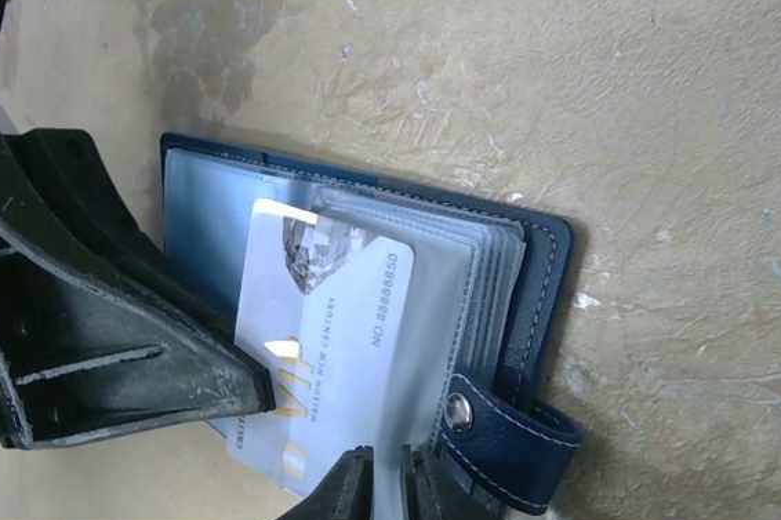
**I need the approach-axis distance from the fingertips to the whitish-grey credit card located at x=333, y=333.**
roughly 2.7 cm

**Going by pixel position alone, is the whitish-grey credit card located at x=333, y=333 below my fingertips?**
no

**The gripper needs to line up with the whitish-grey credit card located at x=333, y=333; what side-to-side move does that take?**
1.5 cm to the left

